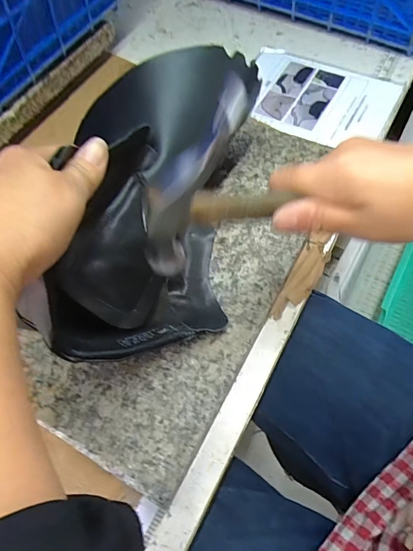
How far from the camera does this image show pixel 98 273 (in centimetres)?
30.0

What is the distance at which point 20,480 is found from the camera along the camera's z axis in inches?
5.32

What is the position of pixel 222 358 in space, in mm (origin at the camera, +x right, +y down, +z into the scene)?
(14, 71, 327)

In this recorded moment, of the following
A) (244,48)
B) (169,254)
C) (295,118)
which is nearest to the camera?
(169,254)

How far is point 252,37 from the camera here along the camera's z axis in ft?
1.965

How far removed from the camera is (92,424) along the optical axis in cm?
30.8

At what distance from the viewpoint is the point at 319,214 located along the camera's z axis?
0.800 feet

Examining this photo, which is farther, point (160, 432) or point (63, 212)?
point (160, 432)

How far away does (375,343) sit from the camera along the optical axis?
1.358 ft

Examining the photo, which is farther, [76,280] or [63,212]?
[76,280]

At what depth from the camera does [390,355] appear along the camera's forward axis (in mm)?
404

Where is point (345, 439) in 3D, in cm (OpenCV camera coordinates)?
(14.2, 16.7, 38.8)

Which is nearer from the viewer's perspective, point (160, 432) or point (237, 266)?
point (160, 432)

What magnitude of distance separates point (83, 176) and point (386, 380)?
0.341m

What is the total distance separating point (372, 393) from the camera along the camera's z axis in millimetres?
381

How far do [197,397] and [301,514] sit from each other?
0.663ft

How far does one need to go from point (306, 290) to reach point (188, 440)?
0.180 m

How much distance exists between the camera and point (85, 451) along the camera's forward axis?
11.79 inches

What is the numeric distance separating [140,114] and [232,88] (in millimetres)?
196

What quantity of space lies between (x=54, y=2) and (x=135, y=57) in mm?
160

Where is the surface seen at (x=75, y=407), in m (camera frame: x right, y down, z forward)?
(-0.108, 0.109, 0.316)

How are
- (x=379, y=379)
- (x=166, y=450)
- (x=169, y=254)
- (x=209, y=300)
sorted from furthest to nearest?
(x=379, y=379), (x=209, y=300), (x=166, y=450), (x=169, y=254)

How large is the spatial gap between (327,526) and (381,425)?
0.428ft
